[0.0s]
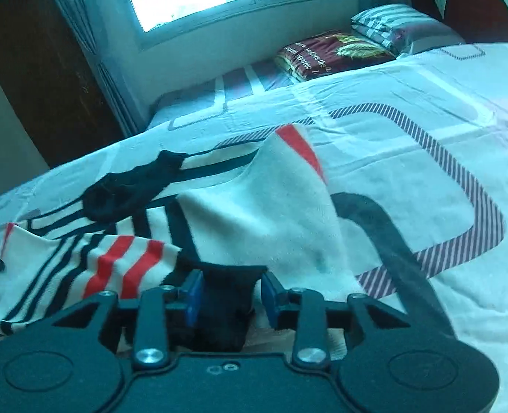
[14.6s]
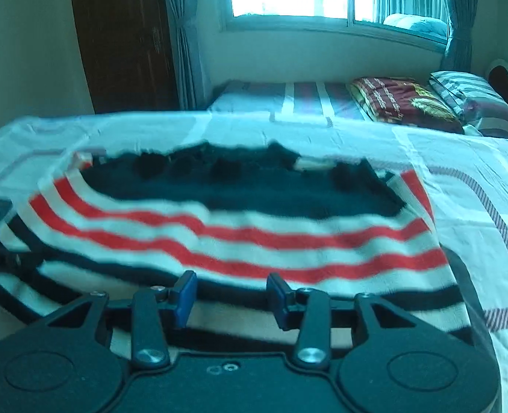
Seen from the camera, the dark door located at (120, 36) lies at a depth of 157 cm.
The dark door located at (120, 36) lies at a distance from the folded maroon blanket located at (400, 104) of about 189 cm.
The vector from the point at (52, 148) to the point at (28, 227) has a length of 29 cm.
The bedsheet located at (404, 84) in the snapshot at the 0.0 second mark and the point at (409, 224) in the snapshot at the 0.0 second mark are 29 cm apart.
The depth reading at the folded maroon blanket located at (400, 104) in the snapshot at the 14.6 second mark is 109 cm.
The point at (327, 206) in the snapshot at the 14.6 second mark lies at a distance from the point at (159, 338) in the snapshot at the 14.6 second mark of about 22 cm.
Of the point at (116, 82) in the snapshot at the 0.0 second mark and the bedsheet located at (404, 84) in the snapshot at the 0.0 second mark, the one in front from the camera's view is the bedsheet located at (404, 84) in the snapshot at the 0.0 second mark.
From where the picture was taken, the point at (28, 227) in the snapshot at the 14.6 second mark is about 22 cm away.
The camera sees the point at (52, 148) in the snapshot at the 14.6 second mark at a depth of 42 cm.
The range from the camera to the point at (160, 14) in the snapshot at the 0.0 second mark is 148 cm.
